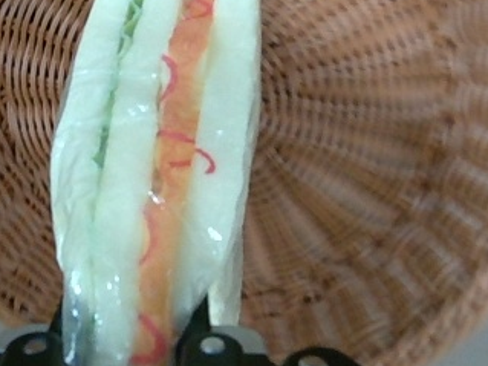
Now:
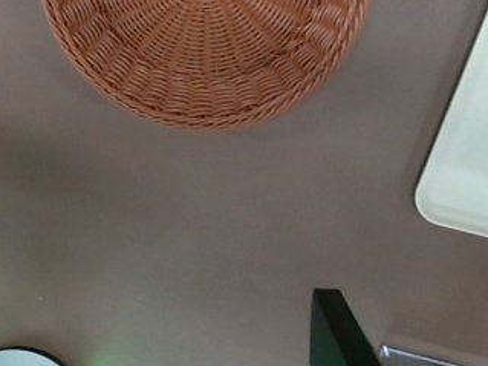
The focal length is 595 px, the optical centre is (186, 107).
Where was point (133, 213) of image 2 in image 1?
out of view
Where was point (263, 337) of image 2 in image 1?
out of view
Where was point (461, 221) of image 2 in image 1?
out of view
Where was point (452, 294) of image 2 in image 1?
out of view
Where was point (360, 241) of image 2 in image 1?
out of view
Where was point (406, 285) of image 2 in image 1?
out of view
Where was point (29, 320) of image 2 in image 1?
out of view
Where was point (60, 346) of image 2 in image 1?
out of view
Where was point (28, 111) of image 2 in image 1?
out of view
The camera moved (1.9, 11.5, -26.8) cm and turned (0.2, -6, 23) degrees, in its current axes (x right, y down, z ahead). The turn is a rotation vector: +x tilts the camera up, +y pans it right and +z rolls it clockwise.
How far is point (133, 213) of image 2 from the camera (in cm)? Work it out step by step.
Match in image 1: out of view, so can't triangulate
Estimated depth ≈ 66.2 cm
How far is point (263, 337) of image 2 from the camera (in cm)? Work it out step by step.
Match in image 1: out of view, so can't triangulate
Estimated depth ≈ 69.3 cm
